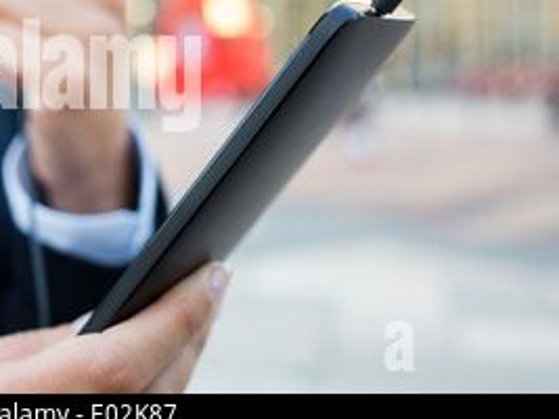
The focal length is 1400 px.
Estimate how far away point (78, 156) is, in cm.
71.8
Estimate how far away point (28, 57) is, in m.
0.700
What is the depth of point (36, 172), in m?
0.744
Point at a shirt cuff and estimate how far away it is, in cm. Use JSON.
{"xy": [82, 227], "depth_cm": 71.5}
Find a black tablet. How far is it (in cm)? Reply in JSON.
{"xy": [262, 153], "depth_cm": 55.3}
